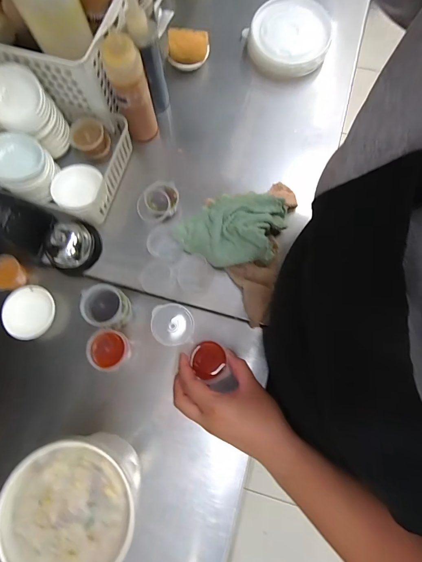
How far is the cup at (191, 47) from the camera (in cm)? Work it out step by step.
Opposite edges: (187, 28), (187, 72)
Real size ~ 7.3 cm
Size in pixels = 72 - 28 = 44 px
Focal length ~ 310 px
Distance = focal length * real size / size in pixels = 310 * 7.3 / 44 = 51.4 cm
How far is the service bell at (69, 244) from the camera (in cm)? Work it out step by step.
Opposite edges: (44, 247), (102, 247)
Real size ~ 8.7 cm
Size in pixels = 102 - 44 = 58 px
Distance = focal length * real size / size in pixels = 310 * 8.7 / 58 = 46.5 cm
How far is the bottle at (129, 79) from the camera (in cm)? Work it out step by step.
Opposite edges: (114, 30), (145, 142)
Real size ~ 16.8 cm
Size in pixels = sqrt((145 - 114)**2 + (142 - 30)**2) = 116 px
Distance = focal length * real size / size in pixels = 310 * 16.8 / 116 = 44.9 cm
